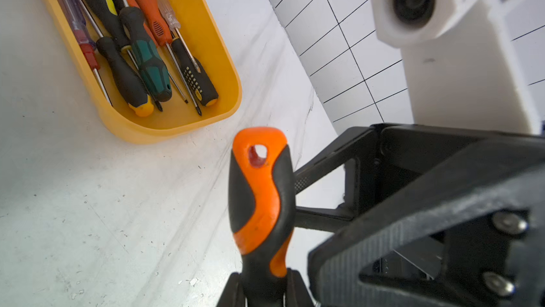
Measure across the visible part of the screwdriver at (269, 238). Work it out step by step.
Physical span ≈ 1.9 cm
Edges: (233, 238), (291, 238)
Span in pixels = 291 - 233 = 58 px
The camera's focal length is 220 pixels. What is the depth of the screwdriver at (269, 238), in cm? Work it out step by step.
Depth = focal length · physical span / span in pixels = 220 · 1.9 / 58 = 7.2 cm
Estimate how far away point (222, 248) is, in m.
0.283
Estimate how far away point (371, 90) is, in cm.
55.7
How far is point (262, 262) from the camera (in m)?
0.071
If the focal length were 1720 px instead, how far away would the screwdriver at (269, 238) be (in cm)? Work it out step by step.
Depth = focal length · physical span / span in pixels = 1720 · 1.9 / 58 = 56.3 cm
